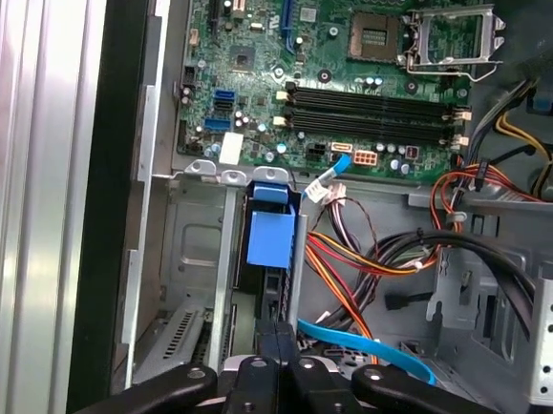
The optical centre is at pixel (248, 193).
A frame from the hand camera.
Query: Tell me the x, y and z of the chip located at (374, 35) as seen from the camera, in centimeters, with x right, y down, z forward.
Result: (10.7, -13.4, 31.8)
